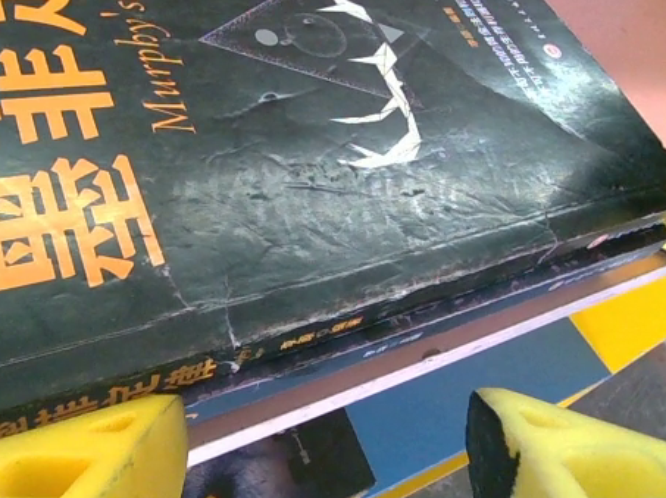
the antler-covered top book forward separation from the jaw tips along the tool axis (cm): 4.1
fingertip-to-antler-covered top book lateral offset (cm): left by 2.7
Own-frame vertical fingertip shift toward the antler-covered top book: up
